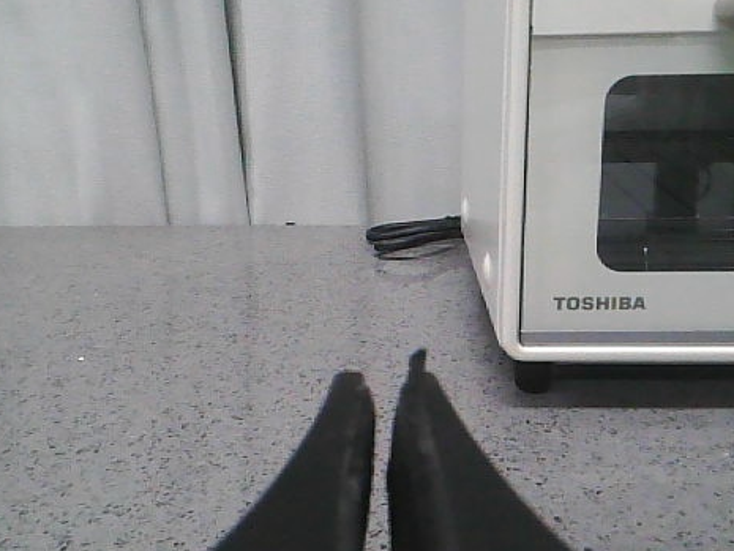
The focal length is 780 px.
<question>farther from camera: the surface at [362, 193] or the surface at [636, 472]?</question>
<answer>the surface at [362, 193]</answer>
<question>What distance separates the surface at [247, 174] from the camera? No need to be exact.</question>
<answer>27in</answer>
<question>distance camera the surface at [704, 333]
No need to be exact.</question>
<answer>14in</answer>
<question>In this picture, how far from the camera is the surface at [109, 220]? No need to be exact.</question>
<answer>28in</answer>
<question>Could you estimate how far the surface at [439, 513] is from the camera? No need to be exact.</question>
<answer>3in</answer>
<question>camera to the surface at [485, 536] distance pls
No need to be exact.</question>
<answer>3in</answer>
